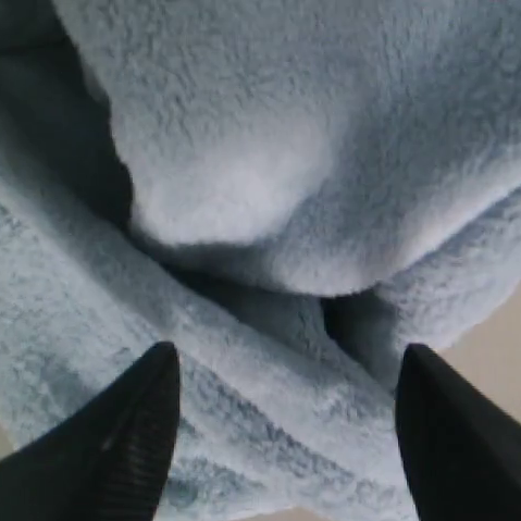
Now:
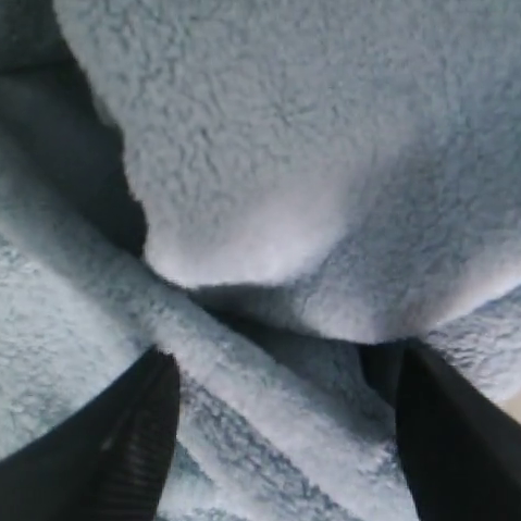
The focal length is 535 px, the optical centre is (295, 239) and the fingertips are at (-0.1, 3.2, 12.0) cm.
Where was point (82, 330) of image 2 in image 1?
[76, 293]
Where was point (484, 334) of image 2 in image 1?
[424, 284]
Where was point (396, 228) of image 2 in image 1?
[347, 190]
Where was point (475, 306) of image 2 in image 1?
[415, 258]
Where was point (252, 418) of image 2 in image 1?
[221, 372]
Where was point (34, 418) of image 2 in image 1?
[35, 374]
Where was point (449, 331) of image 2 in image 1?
[395, 282]
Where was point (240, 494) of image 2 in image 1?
[215, 438]
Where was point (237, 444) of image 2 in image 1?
[209, 395]
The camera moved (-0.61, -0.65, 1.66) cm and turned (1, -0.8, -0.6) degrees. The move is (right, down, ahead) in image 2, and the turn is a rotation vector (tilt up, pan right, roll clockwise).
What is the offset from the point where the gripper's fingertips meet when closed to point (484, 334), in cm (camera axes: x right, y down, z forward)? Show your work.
In image 1: (424, 284)
Lens distortion: small
Without the rotation = (424, 284) rotated by (-1, 0.8, 0.6) degrees = (432, 295)
Parallax in x = 432 - 484 = -52 px
Pixels from centre = 432 - 295 = 137 px
Depth = (focal length * move right - pixels from centre * move ahead) / parallax = (535 * (-0.61) - 137 * 1.66) / (-52) = (-326.35 - 227.42) / (-52) = -553.77 / (-52) = 10.6 cm
Right of the camera = (x - centre x) * depth / focal length = (484 - 295) * 10.6 / 535 = 3.7 cm
Down from the camera = (y - centre y) * depth / focal length = (334 - 239) * 10.6 / 535 = 1.9 cm
Offset = (right, down, depth) - fingertips = (3.7, 1.9, 10.6) - (-0.1, 3.2, 12.0) = (3.8, -1.3, -1.4) cm
Would the fingertips close on that exact spot? no
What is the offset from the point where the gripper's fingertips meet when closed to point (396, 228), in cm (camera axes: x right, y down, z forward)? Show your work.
In image 1: (347, 190)
Lens distortion: small
Without the rotation = (347, 190) rotated by (-1, 0.8, 0.6) degrees = (355, 200)
Parallax in x = 355 - 396 = -41 px
Pixels from centre = 355 - 295 = 60 px
Depth = (focal length * move right - pixels from centre * move ahead) / parallax = (535 * (-0.61) - 60 * 1.66) / (-41) = (-326.35 - 99.6) / (-41) = -425.95 / (-41) = 10.4 cm
Right of the camera = (x - centre x) * depth / focal length = (396 - 295) * 10.4 / 535 = 2.0 cm
Down from the camera = (y - centre y) * depth / focal length = (228 - 239) * 10.4 / 535 = -0.2 cm
Offset = (right, down, depth) - fingertips = (2.0, -0.2, 10.4) - (-0.1, 3.2, 12.0) = (2.1, -3.4, -1.6) cm
Would the fingertips close on that exact spot? no
